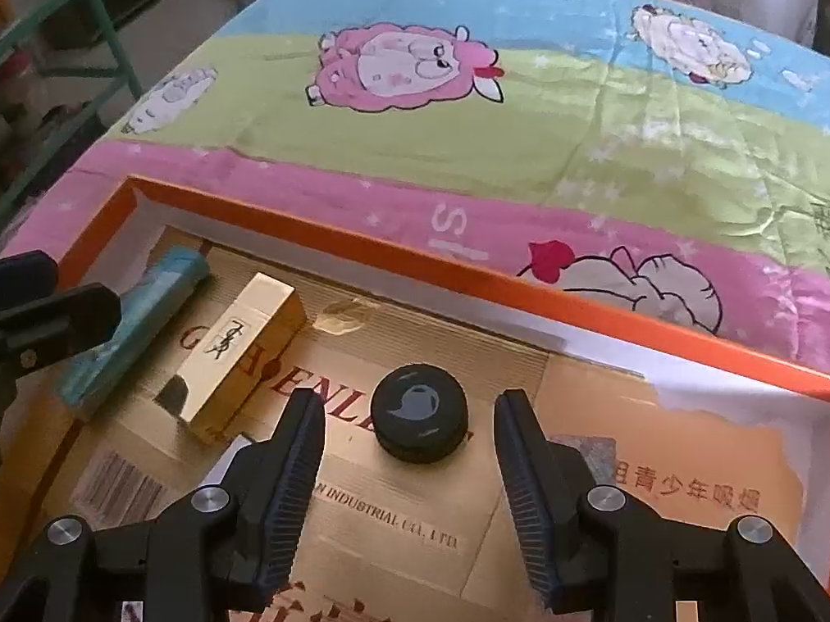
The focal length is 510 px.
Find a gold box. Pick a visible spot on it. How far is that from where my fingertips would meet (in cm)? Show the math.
Where the fingertips would meet: pixel (417, 411), depth ≈ 12.9 cm
Gold box: pixel (243, 358), depth ≈ 15.7 cm
Forward = object depth − fingertip depth = 15.7 − 12.9 = 2.8 cm
Right of the fingertips ≈ -5.6 cm
Down from the fingertips ≈ -0.8 cm
Total distance = √(forward² + right² + down²) = √(2.8² + (-5.6)² + (-0.8)²) = 6.3 cm
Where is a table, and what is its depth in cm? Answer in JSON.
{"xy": [586, 137], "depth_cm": 23.1}
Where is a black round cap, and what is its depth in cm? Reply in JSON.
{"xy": [423, 413], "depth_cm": 14.6}
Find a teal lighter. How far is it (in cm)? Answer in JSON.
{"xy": [168, 283], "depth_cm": 18.3}
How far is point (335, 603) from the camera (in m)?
0.121
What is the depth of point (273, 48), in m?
0.318
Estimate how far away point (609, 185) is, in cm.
21.2
